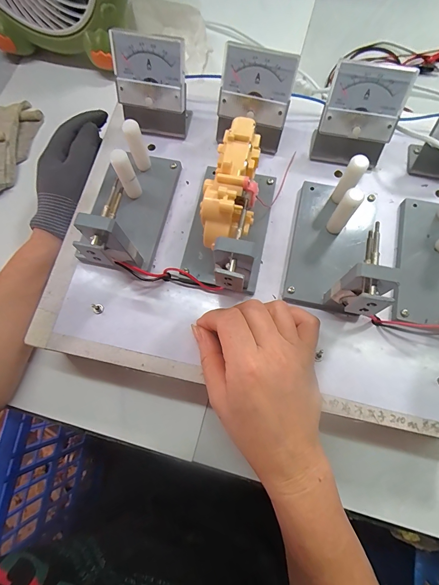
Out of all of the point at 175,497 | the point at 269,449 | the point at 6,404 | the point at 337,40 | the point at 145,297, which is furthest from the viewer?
the point at 337,40

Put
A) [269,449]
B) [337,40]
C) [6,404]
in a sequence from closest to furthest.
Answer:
[269,449] → [6,404] → [337,40]

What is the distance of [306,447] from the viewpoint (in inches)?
8.41

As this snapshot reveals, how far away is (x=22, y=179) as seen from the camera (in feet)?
1.288

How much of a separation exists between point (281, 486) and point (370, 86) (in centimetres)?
32.0

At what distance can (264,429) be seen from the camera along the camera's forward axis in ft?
0.665

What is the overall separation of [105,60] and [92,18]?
0.046 m

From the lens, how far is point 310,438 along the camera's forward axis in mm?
219

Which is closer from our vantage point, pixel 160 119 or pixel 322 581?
pixel 322 581

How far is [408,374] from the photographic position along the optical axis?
25.6cm

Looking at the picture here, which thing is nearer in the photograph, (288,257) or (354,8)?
(288,257)

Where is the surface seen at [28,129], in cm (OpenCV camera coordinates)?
(-25.6, -21.9, 41.3)

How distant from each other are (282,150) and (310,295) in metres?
0.156

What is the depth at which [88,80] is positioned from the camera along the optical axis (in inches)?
17.47

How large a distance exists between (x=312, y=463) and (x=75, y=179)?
32.8 centimetres

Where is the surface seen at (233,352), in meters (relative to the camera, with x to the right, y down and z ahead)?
(0.010, 0.041, 0.212)

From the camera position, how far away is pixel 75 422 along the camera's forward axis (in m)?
0.310

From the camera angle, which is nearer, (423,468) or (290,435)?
(290,435)

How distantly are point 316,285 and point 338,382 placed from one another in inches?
3.24

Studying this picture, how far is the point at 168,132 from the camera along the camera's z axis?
315 millimetres

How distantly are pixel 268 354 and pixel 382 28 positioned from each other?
1.776ft

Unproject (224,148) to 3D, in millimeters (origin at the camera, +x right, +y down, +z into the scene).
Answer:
(4, -108, 231)

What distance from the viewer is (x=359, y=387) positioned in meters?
0.255
